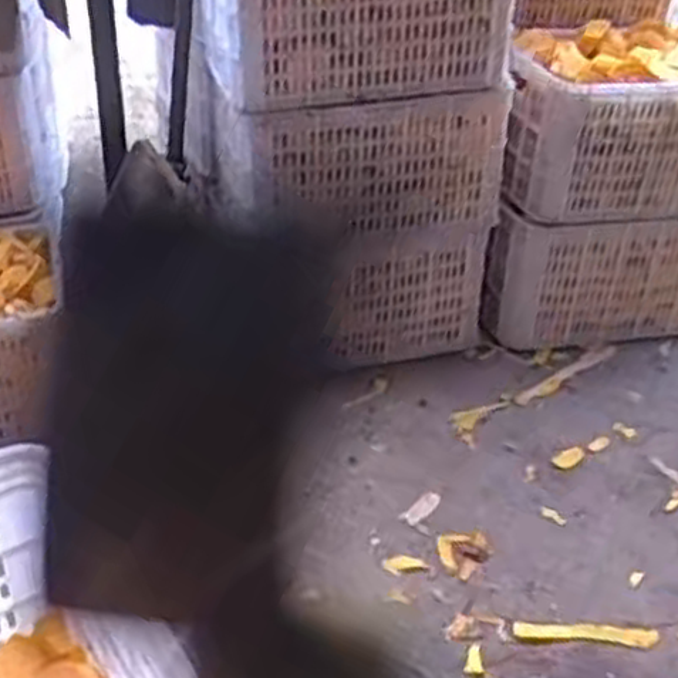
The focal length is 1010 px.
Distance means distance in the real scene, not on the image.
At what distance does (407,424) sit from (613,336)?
0.578 m

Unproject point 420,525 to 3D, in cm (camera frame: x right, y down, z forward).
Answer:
(12.5, 29.0, 161.9)

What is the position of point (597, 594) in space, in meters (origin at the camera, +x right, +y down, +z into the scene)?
(0.374, 0.370, 1.528)

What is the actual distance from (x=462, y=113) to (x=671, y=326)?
2.402ft

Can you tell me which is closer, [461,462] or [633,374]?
[461,462]

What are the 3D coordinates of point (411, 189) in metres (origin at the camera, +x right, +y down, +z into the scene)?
(0.132, -0.274, 1.860)

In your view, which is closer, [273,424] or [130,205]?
[273,424]

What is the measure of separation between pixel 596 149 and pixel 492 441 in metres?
0.627

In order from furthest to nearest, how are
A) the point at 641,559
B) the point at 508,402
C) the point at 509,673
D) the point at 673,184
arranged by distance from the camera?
1. the point at 673,184
2. the point at 508,402
3. the point at 641,559
4. the point at 509,673

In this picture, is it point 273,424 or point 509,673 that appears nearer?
point 509,673

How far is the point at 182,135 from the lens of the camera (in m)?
2.188

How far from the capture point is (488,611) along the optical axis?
4.881 ft

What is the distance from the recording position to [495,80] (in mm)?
1837

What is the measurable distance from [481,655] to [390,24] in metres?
1.017

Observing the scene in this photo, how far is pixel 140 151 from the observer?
2.130 metres

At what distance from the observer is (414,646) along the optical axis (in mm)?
1428

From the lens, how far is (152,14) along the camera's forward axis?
2.080 meters

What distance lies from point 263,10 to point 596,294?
36.21 inches

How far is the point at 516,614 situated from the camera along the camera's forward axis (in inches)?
58.60

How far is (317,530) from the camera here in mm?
1586

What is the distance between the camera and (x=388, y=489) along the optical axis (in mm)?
1678

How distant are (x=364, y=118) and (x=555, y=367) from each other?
0.660m

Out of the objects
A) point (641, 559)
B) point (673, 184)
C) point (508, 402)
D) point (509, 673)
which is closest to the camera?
point (509, 673)
